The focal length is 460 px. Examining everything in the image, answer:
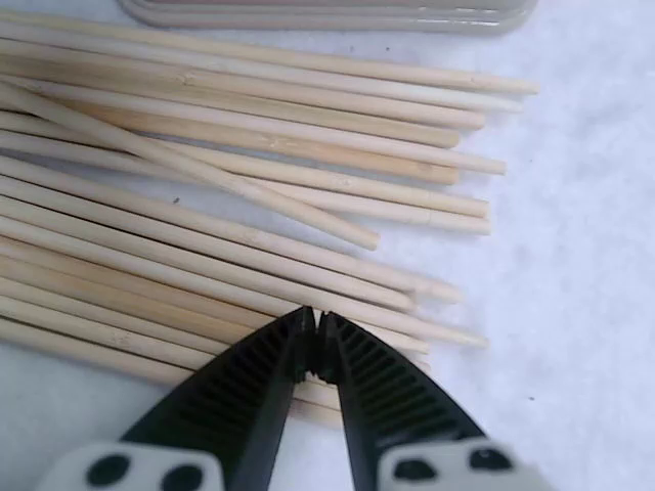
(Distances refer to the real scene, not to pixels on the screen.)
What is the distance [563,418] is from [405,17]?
5.98 inches

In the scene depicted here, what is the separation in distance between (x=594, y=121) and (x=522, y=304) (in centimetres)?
7.5

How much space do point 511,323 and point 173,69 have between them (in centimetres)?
14.7

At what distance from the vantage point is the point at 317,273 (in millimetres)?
154

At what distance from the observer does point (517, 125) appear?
0.562 ft

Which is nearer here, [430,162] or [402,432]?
[402,432]

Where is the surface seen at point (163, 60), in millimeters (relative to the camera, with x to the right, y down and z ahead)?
(-60, -64, 159)

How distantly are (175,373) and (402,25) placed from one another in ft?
0.470

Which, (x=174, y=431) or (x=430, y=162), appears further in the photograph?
(x=430, y=162)

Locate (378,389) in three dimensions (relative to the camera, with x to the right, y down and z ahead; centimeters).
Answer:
(0.9, 3.1, 10.0)

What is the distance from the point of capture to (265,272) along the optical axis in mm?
158

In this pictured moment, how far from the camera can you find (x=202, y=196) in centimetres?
15.9

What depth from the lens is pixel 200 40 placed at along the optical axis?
0.162 metres

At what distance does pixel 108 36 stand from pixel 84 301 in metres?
0.091

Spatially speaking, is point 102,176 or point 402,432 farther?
point 102,176

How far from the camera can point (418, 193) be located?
16.0 cm

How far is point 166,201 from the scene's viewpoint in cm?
15.8

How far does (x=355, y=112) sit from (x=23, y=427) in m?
0.152

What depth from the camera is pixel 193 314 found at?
153mm

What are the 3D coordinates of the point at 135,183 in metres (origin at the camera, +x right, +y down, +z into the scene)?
(-0.069, -0.021, 0.158)

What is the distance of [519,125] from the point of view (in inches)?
6.75
